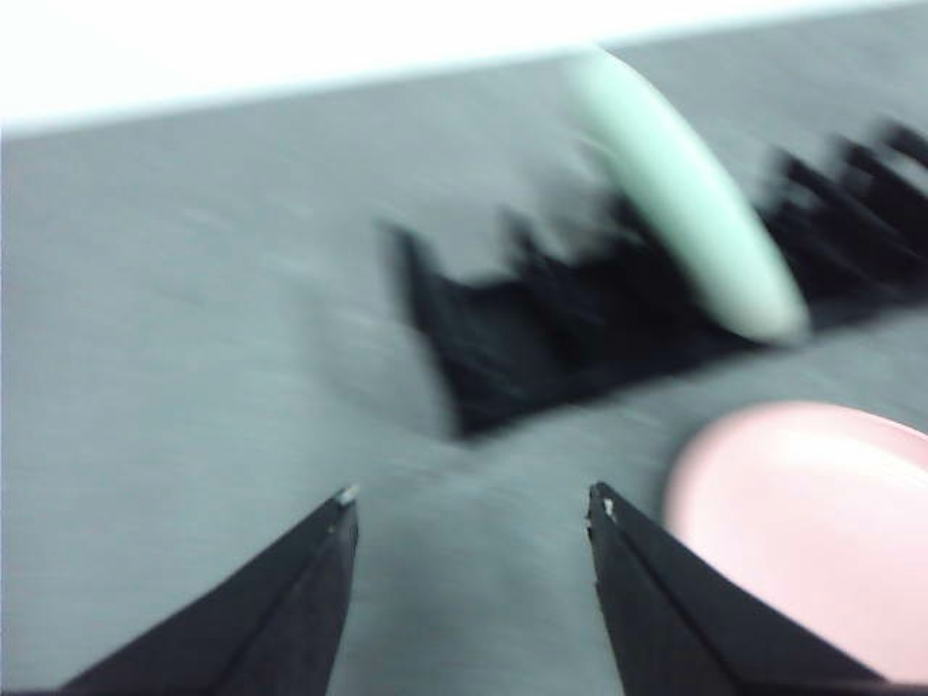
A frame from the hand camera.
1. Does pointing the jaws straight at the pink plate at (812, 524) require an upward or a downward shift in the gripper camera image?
down
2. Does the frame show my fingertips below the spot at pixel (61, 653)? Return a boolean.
false
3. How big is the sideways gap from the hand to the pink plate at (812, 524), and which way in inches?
right by 7.1 inches
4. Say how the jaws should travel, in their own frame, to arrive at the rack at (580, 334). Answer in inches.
right by 2.5 inches; down by 2.4 inches; forward by 10.9 inches
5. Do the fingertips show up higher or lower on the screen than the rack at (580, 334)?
lower
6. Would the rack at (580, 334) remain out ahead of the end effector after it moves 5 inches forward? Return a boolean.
true
